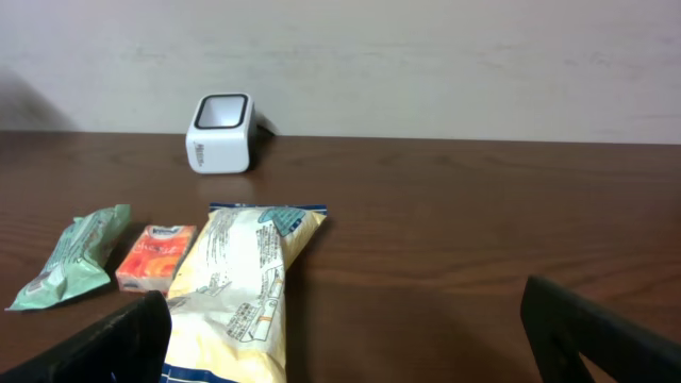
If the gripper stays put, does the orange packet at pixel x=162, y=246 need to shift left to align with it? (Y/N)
N
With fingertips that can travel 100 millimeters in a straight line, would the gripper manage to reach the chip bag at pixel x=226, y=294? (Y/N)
N
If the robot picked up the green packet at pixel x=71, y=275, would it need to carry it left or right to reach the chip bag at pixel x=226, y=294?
right
